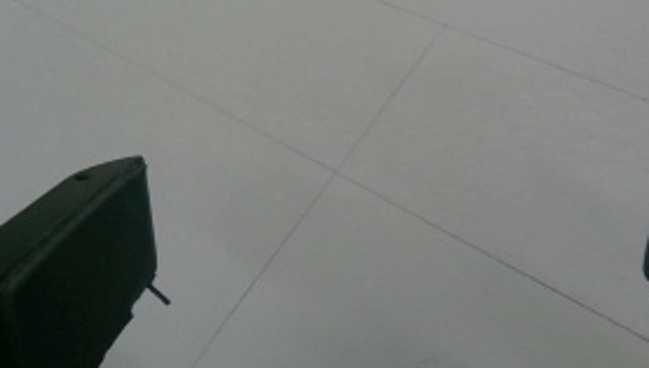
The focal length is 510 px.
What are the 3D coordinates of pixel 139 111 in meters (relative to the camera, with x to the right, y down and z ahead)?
(-0.088, -0.035, 0.245)

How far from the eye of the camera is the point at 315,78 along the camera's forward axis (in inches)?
9.31

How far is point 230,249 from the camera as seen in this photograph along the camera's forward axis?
205 millimetres

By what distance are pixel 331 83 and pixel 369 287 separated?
0.10 metres

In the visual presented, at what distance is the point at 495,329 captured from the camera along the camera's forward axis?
175 mm

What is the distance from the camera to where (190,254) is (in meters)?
0.21

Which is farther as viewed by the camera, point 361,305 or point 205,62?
point 205,62

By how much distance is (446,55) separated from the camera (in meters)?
0.23

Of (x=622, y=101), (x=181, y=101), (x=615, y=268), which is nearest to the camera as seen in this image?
(x=615, y=268)

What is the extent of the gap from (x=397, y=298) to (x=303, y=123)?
0.09 meters

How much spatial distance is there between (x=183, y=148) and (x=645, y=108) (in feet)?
0.65

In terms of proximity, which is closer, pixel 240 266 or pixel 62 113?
pixel 240 266

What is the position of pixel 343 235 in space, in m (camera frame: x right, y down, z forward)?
(0.008, 0.020, 0.199)

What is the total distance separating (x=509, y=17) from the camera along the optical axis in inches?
9.26

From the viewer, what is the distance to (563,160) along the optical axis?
19.8 centimetres

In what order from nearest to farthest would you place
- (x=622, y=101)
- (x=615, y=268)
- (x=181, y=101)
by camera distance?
(x=615, y=268), (x=622, y=101), (x=181, y=101)

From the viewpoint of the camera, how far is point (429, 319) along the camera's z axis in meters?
0.18

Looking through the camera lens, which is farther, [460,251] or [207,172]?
[207,172]

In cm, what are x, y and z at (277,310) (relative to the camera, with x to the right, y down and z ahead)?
(-1.7, 4.6, 19.1)

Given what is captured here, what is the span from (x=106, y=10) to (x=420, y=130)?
0.623ft

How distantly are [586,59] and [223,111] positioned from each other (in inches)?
6.52

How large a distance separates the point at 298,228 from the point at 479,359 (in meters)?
0.08

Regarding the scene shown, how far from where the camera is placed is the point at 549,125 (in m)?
0.21
